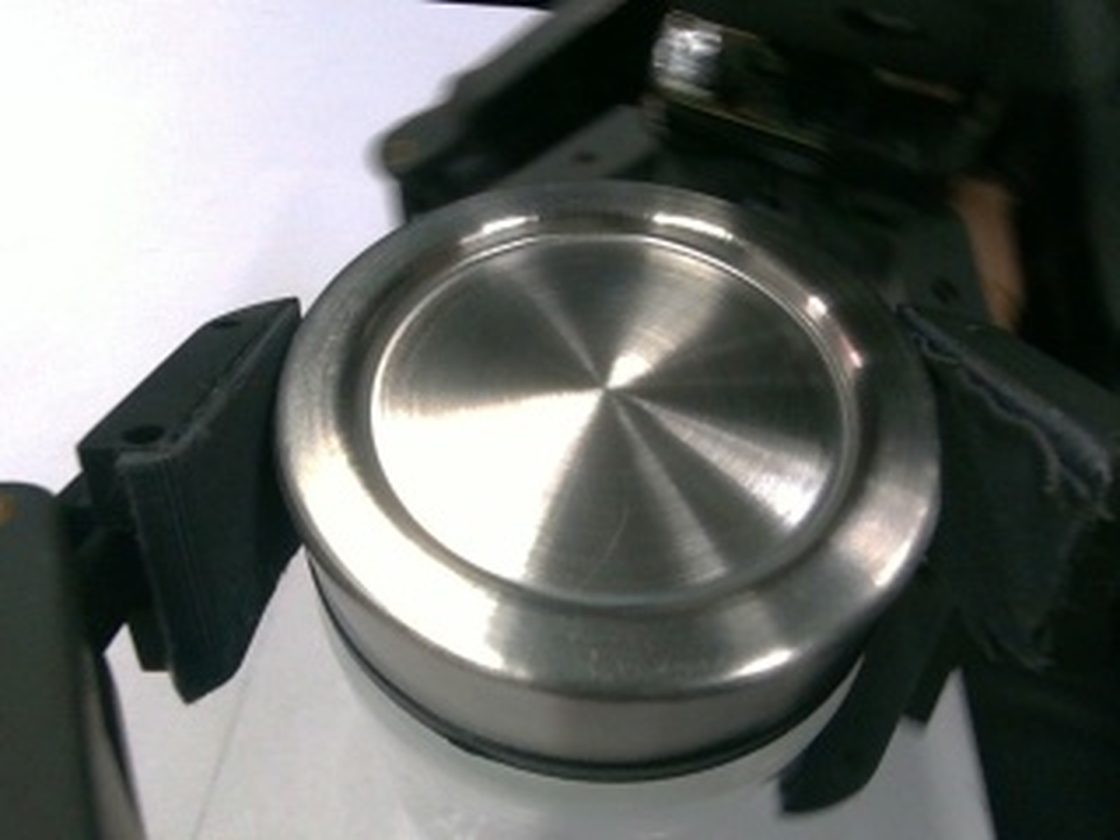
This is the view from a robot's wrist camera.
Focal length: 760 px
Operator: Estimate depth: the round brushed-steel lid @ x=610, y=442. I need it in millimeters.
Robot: roughly 84 mm
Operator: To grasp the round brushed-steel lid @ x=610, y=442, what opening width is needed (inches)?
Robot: roughly 2.7 in
